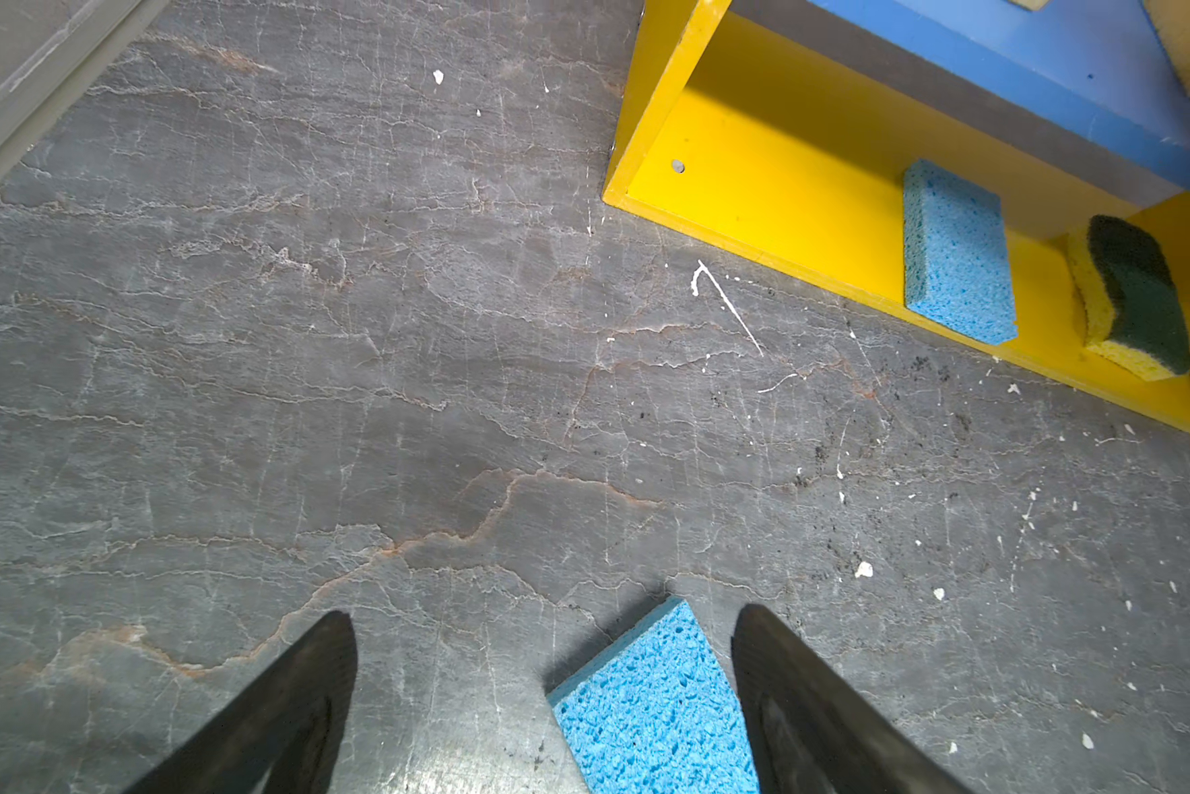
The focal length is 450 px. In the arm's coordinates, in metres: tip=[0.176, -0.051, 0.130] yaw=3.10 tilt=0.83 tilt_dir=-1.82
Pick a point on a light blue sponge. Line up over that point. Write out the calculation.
Light blue sponge: pixel (957, 251)
Going straight down, the gripper lands at: (481, 597)
Gap right in the picture ≈ 0.320 m
Gap up in the picture ≈ 0.202 m
Picture right, in the arm's axes = (cos(yaw), sin(yaw)) = (cos(3.10), sin(3.10)) = (-0.999, 0.042)
Picture up, in the arm's axes = (-sin(yaw), cos(yaw)) = (-0.042, -0.999)
Move = gap right · picture right + gap up · picture up = 0.320 · (-0.999, 0.042) + 0.202 · (-0.042, -0.999) = (-0.328, -0.188) m
Goal = tip + move = (0.176, -0.051) + (-0.328, -0.188) = (-0.152, -0.239) m
Distance to move = √((-0.328)² + (-0.188)²) = 0.378 m
Already lined up (within 0.02 m)? 0.378 ≥ 0.02, so no
